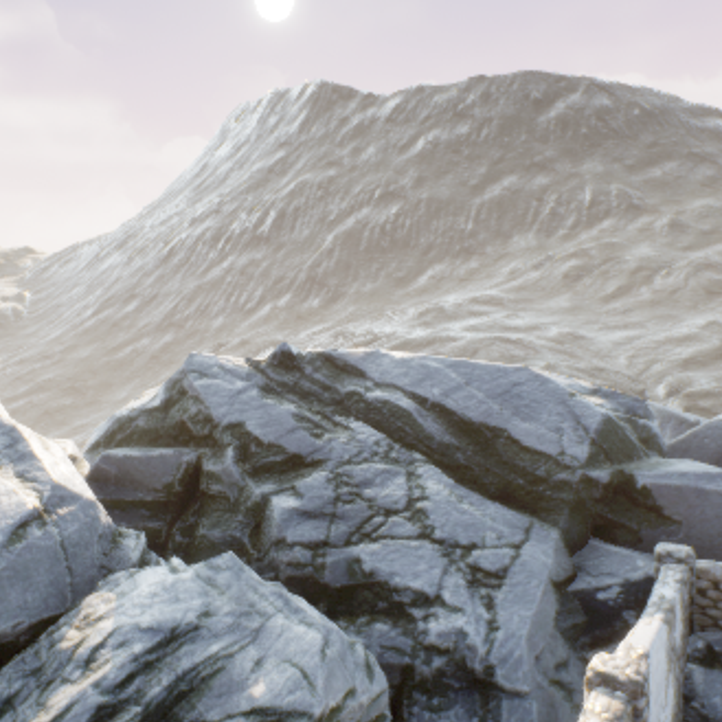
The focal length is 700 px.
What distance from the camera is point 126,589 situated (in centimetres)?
1273

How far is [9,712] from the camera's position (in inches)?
411

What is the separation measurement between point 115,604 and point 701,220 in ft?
253

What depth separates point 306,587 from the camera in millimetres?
14736

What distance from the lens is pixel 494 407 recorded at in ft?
63.9

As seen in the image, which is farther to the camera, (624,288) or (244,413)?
(624,288)

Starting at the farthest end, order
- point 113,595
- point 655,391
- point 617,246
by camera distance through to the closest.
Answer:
point 617,246, point 655,391, point 113,595

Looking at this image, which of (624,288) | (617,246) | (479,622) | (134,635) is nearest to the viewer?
(134,635)

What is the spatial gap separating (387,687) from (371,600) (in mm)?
2371

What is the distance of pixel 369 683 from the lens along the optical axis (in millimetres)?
11875

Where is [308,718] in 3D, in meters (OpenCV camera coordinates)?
(-0.83, 5.18, 10.22)

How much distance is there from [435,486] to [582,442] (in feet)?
14.8

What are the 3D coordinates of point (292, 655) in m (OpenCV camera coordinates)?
(-1.17, 4.77, 11.40)

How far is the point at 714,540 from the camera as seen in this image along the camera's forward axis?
58.0 ft

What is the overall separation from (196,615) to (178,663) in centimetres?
103

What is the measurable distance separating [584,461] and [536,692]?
6261 millimetres

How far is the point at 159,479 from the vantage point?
58.6 ft

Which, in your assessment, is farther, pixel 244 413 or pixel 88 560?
pixel 244 413

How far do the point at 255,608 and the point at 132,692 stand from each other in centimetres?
257

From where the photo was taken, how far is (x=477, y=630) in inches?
535

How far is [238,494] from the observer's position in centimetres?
1706

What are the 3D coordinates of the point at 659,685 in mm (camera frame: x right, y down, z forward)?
(4704, 5260, 12171)

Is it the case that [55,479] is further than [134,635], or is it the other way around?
[55,479]
